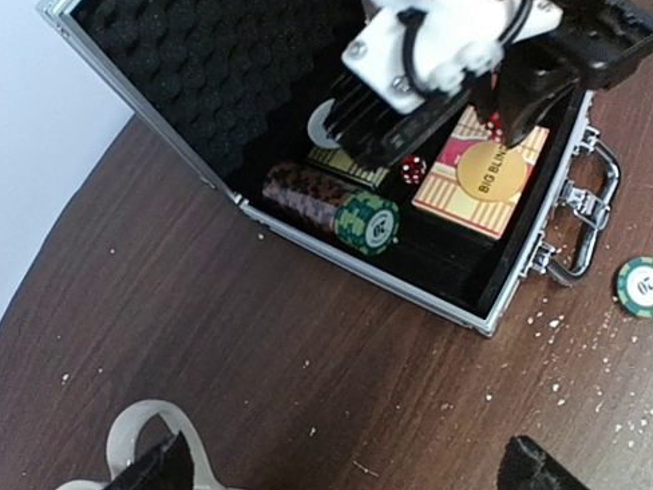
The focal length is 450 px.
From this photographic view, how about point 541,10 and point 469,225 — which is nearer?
point 541,10

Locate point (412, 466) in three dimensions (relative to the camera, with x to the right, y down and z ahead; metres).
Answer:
(0.052, 0.137, 0.253)

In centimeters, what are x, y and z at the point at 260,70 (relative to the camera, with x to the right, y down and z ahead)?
(-5.0, -12.8, 31.3)

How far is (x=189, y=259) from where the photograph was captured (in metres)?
0.39

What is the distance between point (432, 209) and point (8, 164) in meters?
0.47

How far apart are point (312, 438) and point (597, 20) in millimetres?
285

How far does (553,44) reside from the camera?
0.14 metres

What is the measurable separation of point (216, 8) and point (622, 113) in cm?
30.4

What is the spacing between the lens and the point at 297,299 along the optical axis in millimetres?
329

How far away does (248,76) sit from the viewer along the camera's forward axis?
30.3cm

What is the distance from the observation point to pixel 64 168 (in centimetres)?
48.9

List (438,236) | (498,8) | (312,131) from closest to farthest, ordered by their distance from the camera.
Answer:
(498,8) → (438,236) → (312,131)

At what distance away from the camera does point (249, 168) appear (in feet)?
1.11

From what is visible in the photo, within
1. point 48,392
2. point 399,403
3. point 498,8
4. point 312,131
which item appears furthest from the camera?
point 48,392

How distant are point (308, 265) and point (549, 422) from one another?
0.661ft

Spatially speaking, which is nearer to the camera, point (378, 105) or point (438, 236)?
point (378, 105)

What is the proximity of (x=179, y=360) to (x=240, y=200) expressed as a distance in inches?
5.47

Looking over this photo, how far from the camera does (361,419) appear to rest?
10.88 inches

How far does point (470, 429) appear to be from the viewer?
24.9cm

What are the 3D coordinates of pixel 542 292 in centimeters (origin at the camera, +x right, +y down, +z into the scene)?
(13.8, 3.1, 26.5)

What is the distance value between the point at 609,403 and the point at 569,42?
207mm

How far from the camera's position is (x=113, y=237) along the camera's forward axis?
438 millimetres
